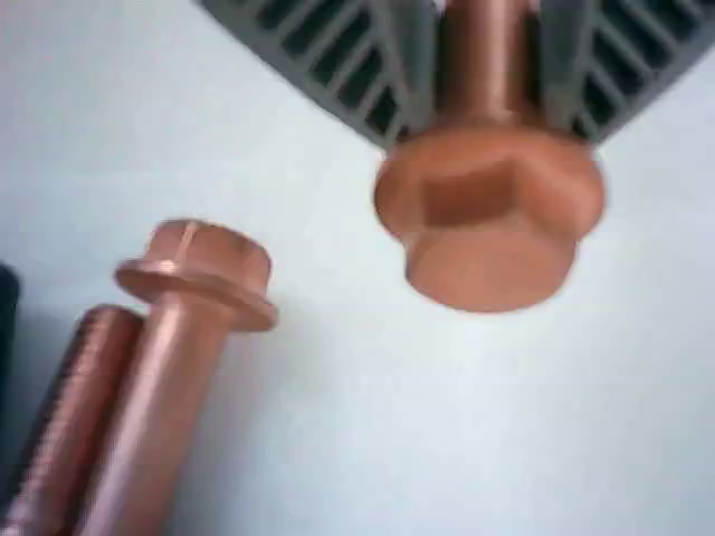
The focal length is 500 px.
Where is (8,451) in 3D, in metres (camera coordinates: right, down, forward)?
(-0.142, 0.075, 0.206)

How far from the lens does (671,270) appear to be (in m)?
0.167

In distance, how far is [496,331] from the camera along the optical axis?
17.7 cm

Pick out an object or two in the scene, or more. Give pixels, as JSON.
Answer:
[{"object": "bolt", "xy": [488, 213]}]

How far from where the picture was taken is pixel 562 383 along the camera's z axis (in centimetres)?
18.7

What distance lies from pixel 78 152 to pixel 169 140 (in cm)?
2.8

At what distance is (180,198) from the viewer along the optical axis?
0.157m

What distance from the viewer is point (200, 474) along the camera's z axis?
0.210 meters

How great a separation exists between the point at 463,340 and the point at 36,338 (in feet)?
0.502

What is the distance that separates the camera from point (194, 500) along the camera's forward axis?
21.7cm

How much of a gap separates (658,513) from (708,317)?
9.7cm

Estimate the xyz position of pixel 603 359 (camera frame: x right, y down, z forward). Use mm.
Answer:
(89, 33, 182)

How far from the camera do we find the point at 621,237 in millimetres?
162

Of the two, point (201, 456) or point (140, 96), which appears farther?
point (201, 456)

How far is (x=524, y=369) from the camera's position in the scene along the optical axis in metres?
0.184

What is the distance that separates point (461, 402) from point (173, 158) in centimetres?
13.3
